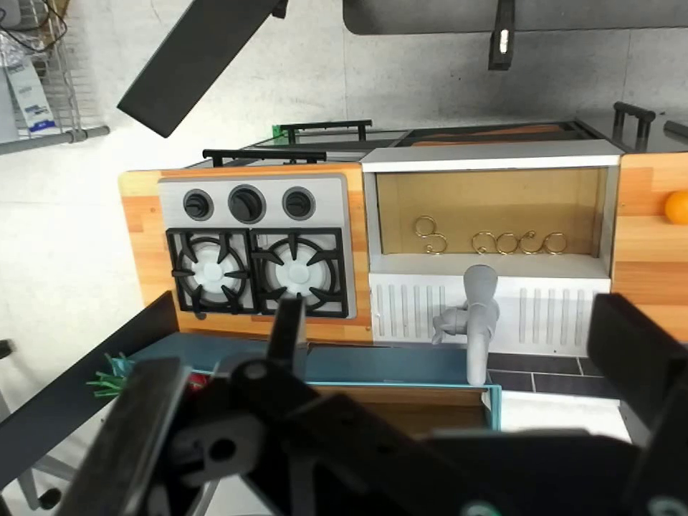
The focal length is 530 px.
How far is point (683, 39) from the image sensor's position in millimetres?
1122

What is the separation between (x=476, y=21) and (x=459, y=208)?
27.7cm

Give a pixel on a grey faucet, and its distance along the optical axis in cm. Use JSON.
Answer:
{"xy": [479, 316], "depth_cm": 71.9}

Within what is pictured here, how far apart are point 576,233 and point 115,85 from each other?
1.365 m

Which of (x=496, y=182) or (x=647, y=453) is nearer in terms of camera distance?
(x=647, y=453)

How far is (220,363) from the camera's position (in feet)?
2.725

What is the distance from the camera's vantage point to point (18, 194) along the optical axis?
1802 millimetres

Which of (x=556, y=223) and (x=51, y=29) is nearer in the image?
(x=556, y=223)

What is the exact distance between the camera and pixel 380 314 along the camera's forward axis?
2.729 feet

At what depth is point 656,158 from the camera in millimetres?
654

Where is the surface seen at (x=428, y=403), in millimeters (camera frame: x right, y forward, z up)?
(127, 779, -218)

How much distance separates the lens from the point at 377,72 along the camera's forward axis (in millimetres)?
1323

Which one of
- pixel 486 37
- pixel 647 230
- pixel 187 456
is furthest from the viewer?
pixel 486 37

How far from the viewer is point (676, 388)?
0.096m

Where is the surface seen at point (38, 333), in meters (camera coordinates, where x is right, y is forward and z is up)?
(-1.120, 1.981, -0.278)

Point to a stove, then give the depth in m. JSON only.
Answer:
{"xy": [254, 244], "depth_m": 0.847}

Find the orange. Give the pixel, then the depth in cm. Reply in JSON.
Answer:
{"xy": [686, 206], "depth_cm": 64.6}

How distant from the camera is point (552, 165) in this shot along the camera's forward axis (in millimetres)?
729

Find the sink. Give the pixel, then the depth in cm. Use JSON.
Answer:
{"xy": [486, 182], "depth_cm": 78.3}

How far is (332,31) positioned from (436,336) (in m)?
0.878

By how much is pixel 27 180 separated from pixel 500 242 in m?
1.616
